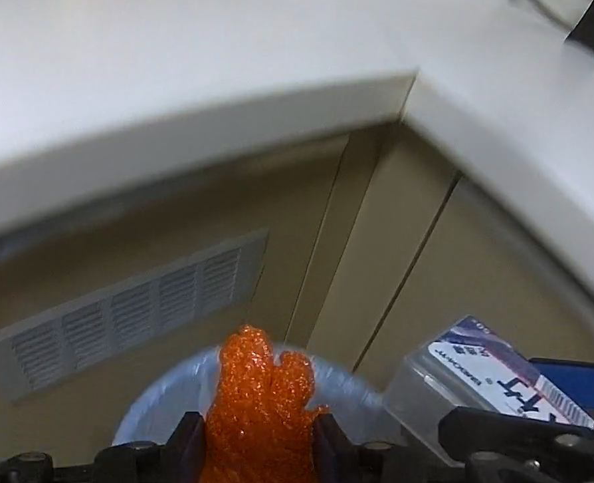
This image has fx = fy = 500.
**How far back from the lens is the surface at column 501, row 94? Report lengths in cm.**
It's 33.5 centimeters away.

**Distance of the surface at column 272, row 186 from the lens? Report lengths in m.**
That's 0.345 meters.

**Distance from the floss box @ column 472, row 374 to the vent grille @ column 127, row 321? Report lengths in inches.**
roughly 10.2 inches

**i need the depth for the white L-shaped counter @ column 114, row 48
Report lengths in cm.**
Its depth is about 26.9 centimeters.

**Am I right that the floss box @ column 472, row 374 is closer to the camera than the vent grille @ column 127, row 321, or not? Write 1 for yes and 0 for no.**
1

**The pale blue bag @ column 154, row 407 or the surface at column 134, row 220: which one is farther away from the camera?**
The pale blue bag @ column 154, row 407.

